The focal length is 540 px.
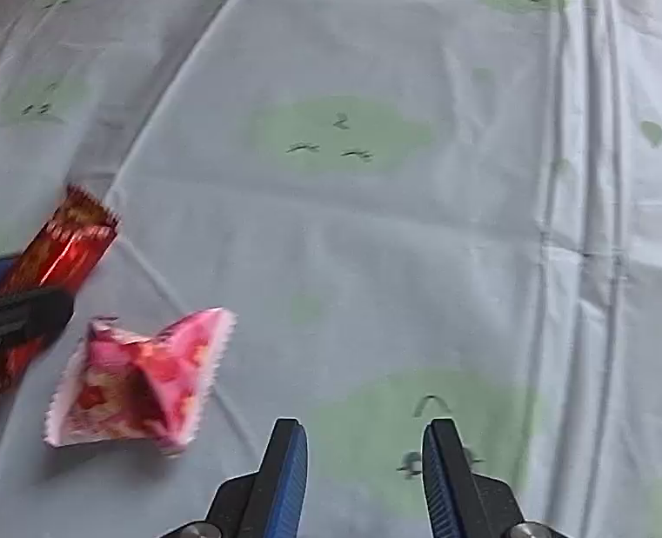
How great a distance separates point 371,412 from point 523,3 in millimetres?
210

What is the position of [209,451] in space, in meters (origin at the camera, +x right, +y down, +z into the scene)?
(-0.038, 0.056, 0.156)

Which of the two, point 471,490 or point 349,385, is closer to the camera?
point 471,490

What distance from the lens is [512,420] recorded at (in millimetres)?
145

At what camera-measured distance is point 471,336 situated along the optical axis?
0.524ft

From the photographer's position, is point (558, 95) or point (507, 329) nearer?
point (507, 329)

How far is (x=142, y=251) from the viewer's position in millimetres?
197

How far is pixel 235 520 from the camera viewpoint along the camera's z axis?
82 millimetres

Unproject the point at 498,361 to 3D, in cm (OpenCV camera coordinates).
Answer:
(5.1, 2.8, 15.5)

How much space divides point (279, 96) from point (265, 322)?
105 mm

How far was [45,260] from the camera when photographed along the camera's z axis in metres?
0.18

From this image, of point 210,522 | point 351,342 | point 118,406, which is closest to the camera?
point 210,522

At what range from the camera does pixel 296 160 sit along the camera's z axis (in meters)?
0.20

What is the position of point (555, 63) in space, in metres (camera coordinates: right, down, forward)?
(0.097, -0.092, 0.209)

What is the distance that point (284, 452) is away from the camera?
0.334ft

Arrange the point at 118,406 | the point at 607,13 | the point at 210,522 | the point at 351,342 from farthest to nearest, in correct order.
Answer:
the point at 607,13 > the point at 351,342 > the point at 118,406 > the point at 210,522

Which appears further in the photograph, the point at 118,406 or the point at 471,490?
the point at 118,406

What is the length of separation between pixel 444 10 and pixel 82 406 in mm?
230

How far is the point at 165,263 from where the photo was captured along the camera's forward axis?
0.630 ft

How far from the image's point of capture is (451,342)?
0.524ft

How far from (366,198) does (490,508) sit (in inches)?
5.01

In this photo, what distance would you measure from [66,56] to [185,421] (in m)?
0.25
